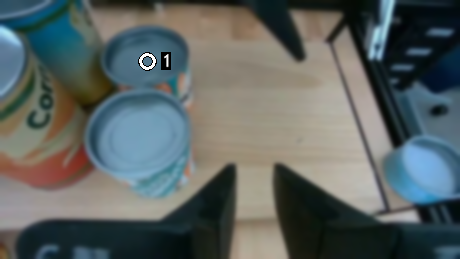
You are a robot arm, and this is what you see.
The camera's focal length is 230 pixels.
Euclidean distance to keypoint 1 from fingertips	5 inches
